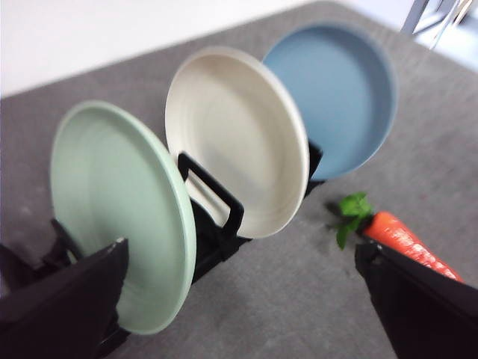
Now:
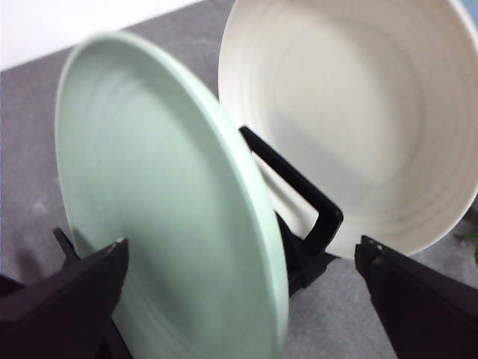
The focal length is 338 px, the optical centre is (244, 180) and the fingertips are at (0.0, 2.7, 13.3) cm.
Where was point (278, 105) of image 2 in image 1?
[206, 138]
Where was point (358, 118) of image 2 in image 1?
[253, 149]
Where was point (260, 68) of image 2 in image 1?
[193, 114]
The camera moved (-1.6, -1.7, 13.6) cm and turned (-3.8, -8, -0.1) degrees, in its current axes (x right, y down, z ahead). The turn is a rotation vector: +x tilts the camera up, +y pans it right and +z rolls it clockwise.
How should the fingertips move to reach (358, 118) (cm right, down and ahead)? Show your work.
In image 1: (253, 149)
Lens distortion: small
With the camera's turn undone = (253, 149) rotated by (3.8, 8, 0.1) degrees = (301, 126)
Parallax in x = 301 - 358 = -57 px
Pixels from centre = 301 - 244 = 57 px
Depth = (focal length * move right - pixels from centre * move ahead) / parallax = (338 * (-1.6) - 57 * 13.6) / (-57) = (-540.8 - 775.2) / (-57) = -1316 / (-57) = 23.1 cm
Right of the camera = (x - centre x) * depth / focal length = (358 - 244) * 23.1 / 338 = 7.8 cm
Down from the camera = (y - centre y) * depth / focal length = (118 - 180) * 23.1 / 338 = -4.2 cm
Offset = (right, down, depth) - fingertips = (7.8, -4.2, 23.1) - (0.0, 2.7, 13.3) = (7.8, -6.9, 9.8) cm
Between the fingers? no
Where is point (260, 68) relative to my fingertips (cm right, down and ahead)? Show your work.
In image 1: (193, 114)
Lens distortion: small
With the camera's turn undone = (193, 114) rotated by (3.8, 8, 0.1) degrees = (240, 91)
Parallax in y = 91 - 68 = 23 px
Pixels from centre = 91 - 180 = -89 px
Depth = (focal length * move down - pixels from centre * move ahead) / parallax = (338 * (-1.7) - (-89) * 13.6) / 23 = (-574.6 - (-1210.4)) / 23 = 635.8 / 23 = 27.6 cm
Right of the camera = (x - centre x) * depth / focal length = (260 - 244) * 27.6 / 338 = 1.3 cm
Down from the camera = (y - centre y) * depth / focal length = (68 - 180) * 27.6 / 338 = -9.1 cm
Offset = (right, down, depth) - fingertips = (1.3, -9.1, 27.6) - (0.0, 2.7, 13.3) = (1.3, -11.8, 14.3) cm
Between the fingers? no
